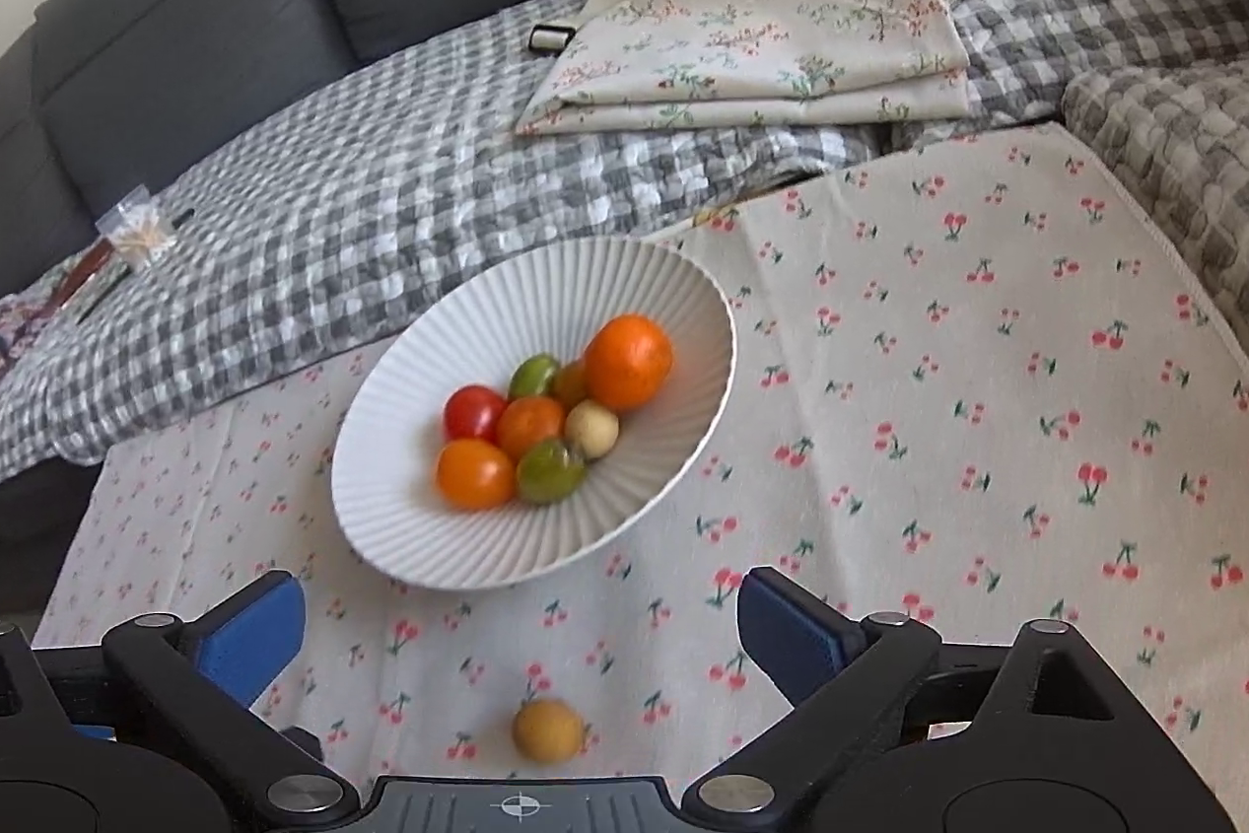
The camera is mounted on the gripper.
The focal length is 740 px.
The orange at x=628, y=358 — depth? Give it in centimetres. 31.8 cm
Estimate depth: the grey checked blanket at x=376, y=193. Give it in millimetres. 544 mm
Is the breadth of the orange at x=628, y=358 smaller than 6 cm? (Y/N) Y
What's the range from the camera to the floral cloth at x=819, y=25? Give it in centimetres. 43.6 cm
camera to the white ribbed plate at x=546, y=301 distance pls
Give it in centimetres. 41.3 cm
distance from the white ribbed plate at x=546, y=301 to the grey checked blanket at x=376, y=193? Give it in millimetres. 209 mm
